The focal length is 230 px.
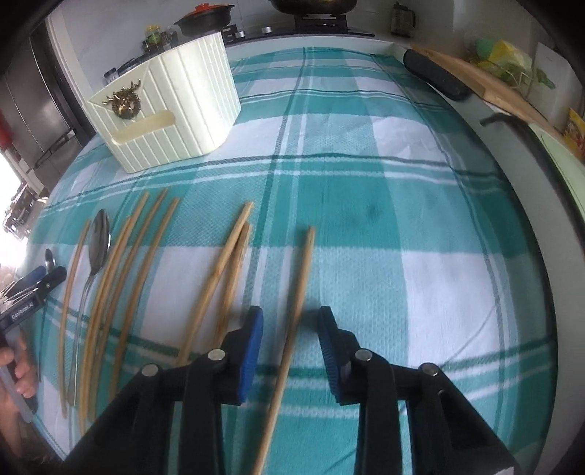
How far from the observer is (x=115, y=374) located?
4.40 inches

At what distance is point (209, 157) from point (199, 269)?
129 millimetres

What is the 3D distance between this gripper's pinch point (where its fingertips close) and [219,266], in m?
0.056

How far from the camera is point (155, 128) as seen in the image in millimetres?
176

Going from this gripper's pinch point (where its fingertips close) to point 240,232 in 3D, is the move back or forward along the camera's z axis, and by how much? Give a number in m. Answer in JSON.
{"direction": "forward", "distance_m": 0.027}

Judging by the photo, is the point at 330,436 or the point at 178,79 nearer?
the point at 330,436

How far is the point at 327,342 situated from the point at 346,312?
0.036 m

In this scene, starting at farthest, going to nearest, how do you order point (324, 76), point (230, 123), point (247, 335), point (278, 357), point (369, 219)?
point (324, 76) → point (230, 123) → point (369, 219) → point (278, 357) → point (247, 335)

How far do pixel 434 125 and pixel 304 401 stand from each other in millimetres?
316

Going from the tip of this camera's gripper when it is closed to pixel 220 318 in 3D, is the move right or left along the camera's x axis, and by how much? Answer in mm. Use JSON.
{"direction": "left", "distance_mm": 43}

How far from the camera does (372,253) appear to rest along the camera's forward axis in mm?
139

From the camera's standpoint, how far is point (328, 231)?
0.150m

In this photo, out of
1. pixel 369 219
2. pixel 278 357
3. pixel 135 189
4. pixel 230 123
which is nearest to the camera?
pixel 278 357

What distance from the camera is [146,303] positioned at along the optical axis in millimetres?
140

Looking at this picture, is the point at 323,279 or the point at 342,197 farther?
the point at 342,197

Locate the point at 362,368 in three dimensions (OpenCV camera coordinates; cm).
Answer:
(2.6, 4.1, 6.9)

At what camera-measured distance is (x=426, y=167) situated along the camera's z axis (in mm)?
170

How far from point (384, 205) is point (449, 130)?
0.187 m

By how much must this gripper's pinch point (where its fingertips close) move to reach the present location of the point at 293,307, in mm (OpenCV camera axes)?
(1, -5, -2)

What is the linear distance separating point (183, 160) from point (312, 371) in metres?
0.239

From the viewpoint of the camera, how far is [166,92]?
0.142 m

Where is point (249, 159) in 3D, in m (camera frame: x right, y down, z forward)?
(-0.038, -0.089, 0.199)

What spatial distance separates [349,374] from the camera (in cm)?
6.8

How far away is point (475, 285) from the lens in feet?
0.379

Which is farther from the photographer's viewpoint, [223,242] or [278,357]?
[223,242]

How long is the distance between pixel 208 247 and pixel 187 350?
7.4 cm

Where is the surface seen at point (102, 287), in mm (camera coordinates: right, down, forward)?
(-166, 31, 147)
